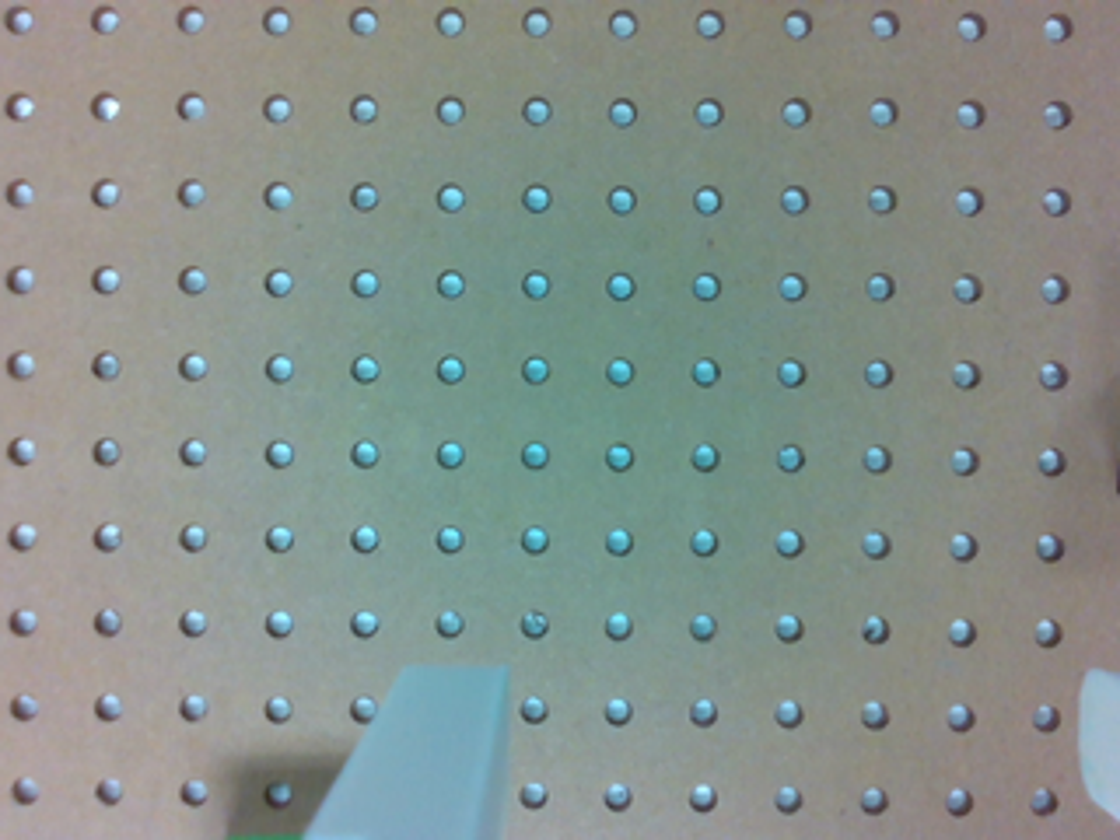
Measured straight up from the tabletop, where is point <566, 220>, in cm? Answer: Around 0.0 centimetres.
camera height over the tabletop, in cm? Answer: Around 31.9 centimetres.
